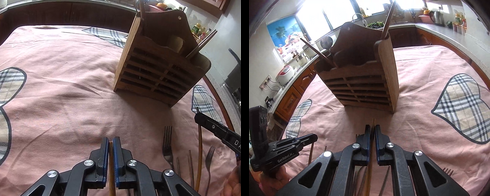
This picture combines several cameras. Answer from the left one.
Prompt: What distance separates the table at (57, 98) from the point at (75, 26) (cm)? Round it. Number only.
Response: 35

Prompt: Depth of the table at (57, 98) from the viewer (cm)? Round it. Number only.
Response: 17

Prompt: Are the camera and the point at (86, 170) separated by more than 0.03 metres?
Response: Yes.

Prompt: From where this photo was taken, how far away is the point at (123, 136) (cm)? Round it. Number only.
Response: 17

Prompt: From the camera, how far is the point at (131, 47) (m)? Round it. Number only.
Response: 0.16

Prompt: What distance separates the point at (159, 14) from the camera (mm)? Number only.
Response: 162

